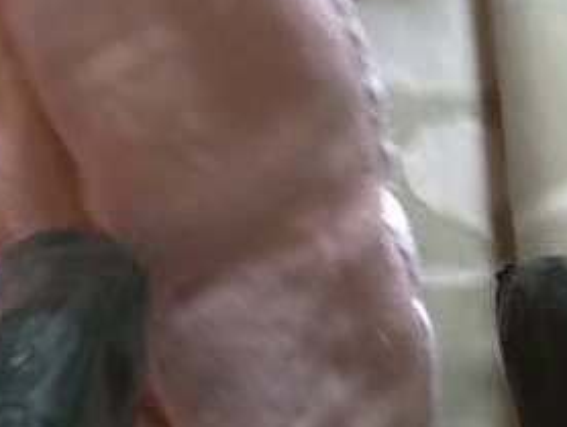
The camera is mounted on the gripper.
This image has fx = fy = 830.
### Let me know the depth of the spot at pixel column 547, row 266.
4.0 inches.

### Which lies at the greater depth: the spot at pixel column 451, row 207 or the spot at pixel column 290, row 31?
The spot at pixel column 451, row 207.

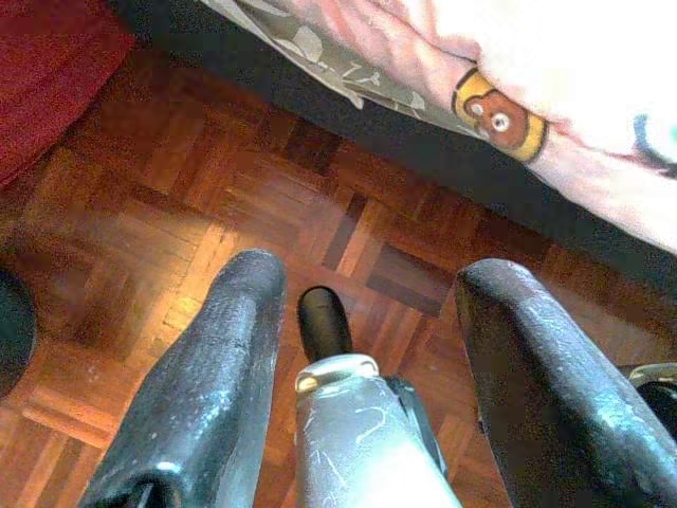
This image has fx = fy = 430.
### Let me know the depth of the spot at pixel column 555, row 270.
27.8 inches.

